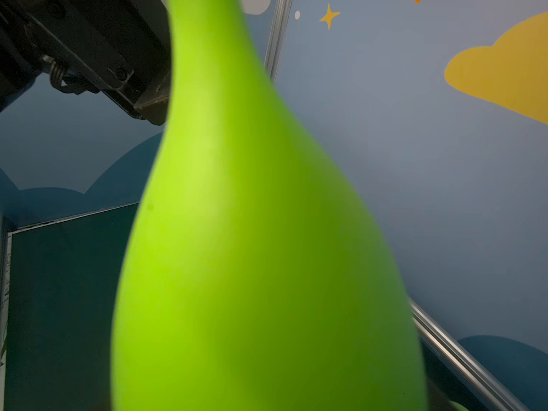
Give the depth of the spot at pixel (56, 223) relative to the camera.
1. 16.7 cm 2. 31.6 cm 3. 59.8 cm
3
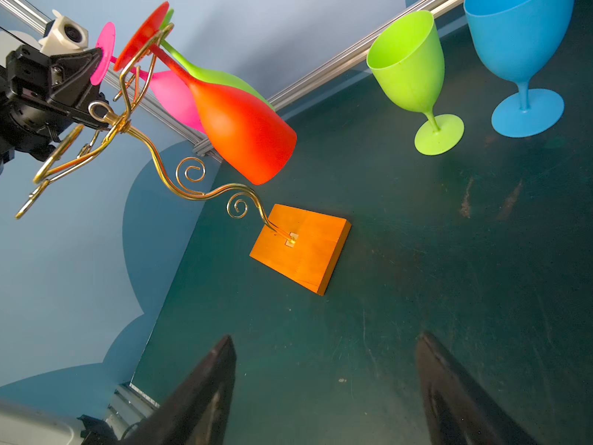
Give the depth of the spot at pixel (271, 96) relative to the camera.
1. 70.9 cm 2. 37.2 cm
1
